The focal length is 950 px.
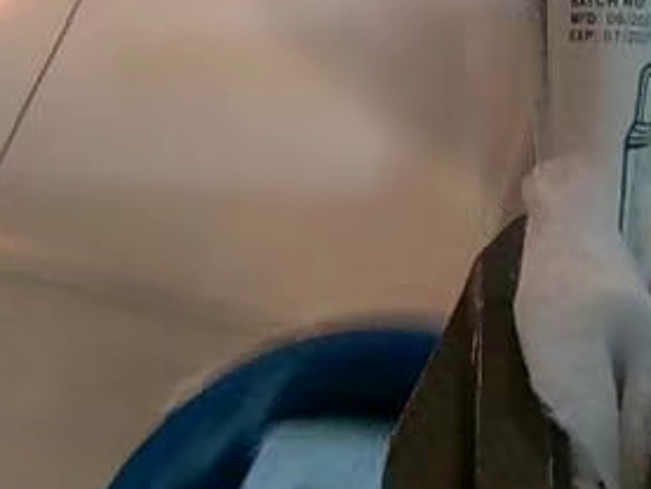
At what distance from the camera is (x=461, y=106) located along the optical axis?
83.2cm

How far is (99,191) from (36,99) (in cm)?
10.4

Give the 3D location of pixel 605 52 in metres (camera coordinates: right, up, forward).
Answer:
(0.023, 0.016, 0.075)

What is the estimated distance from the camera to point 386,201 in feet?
2.67

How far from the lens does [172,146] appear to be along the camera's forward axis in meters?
0.85

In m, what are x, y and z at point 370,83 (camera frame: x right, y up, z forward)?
(0.040, 0.144, 0.846)

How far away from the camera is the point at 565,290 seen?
74mm

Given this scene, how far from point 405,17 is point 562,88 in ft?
2.66

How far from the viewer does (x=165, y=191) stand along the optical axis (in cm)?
84.2

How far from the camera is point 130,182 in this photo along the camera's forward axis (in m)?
0.85

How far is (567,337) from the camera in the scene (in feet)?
0.24

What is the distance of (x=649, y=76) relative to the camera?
0.08 m

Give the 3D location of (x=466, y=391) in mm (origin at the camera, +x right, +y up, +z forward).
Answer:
(11, -11, 76)

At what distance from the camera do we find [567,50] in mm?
77

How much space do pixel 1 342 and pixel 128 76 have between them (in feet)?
0.81
